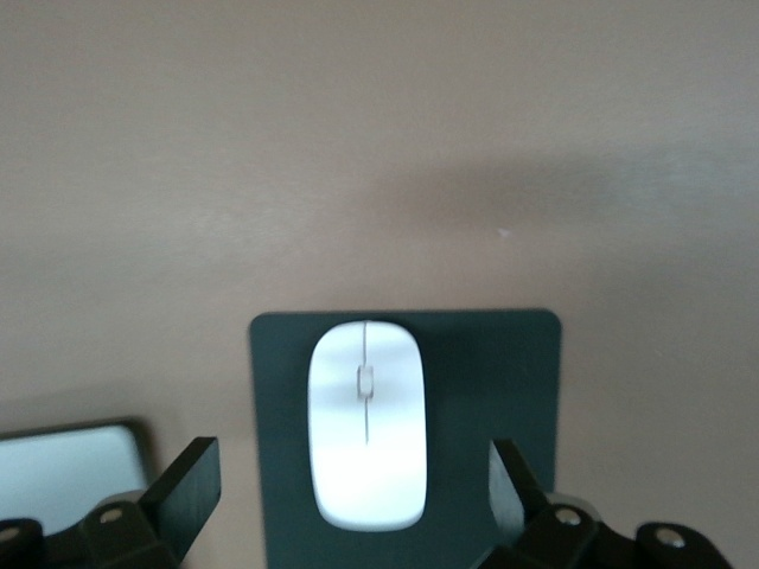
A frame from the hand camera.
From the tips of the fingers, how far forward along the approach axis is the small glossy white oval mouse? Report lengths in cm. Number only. 7
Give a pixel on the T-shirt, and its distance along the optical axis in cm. Not in the image
